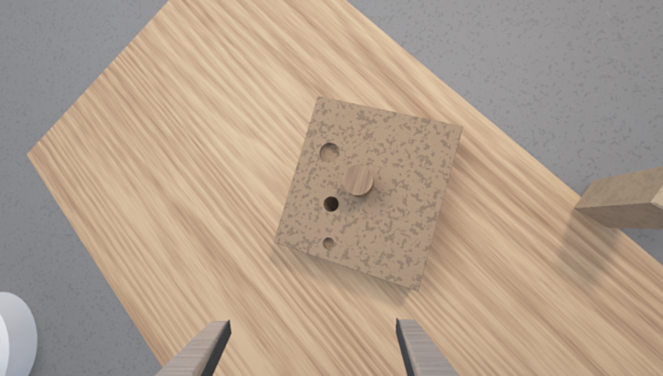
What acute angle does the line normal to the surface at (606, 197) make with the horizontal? 0 degrees
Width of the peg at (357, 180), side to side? 18 millimeters
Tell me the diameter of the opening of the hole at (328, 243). 8 millimeters
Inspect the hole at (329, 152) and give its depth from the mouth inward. 5 millimeters
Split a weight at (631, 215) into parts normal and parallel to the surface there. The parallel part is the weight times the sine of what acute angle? 90 degrees
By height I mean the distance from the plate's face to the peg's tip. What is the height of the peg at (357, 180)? 16 millimeters
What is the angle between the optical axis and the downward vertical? 13 degrees
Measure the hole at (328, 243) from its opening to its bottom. 5 millimeters
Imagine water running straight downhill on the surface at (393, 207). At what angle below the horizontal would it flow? 0 degrees
